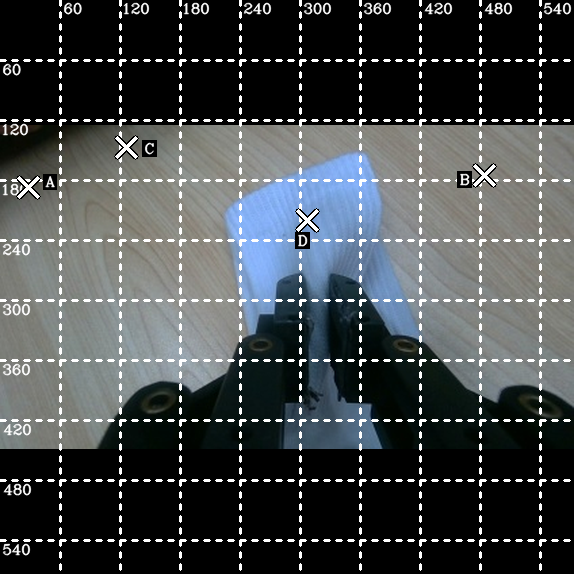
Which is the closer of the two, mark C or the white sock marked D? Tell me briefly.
the white sock marked D
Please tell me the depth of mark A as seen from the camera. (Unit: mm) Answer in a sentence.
It's about 176 mm away.
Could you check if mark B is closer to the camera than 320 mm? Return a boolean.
True
